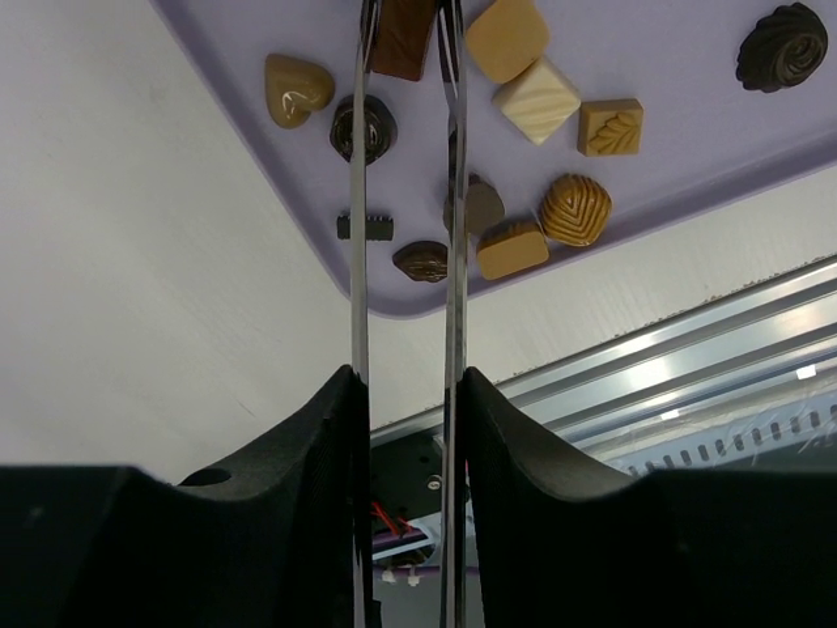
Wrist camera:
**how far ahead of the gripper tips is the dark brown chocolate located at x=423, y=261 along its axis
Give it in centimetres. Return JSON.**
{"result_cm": 9.8}

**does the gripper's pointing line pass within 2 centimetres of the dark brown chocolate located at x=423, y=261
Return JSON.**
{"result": false}

